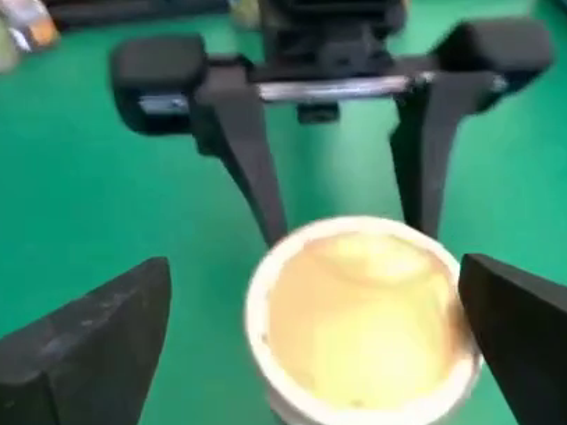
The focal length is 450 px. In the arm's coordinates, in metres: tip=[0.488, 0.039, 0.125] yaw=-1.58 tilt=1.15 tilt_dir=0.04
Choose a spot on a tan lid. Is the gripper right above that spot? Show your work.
Tan lid: pixel (361, 312)
Where the gripper would land: (315, 330)
Error right in the image ≈ 0.014 m
Error up in the image ≈ 0.004 m
Image right, in the arm's axes = (cos(yaw), sin(yaw)) = (cos(-1.58), sin(-1.58)) = (-0.009, -1.000)
Image up, in the arm's axes = (-sin(yaw), cos(yaw)) = (1.000, -0.009)
Move = error right × image right + error up × image up = 0.014 × (-0.009, -1.000) + 0.004 × (1.000, -0.009) = (0.004, -0.014) m
New position = tip + move = (0.488, 0.039) + (0.004, -0.014) = (0.492, 0.025) m
Length of the move = √(0.004² + (-0.014)²) = 0.015 m
Lined up (within 0.02 m)? 0.015 < 0.02, so yes
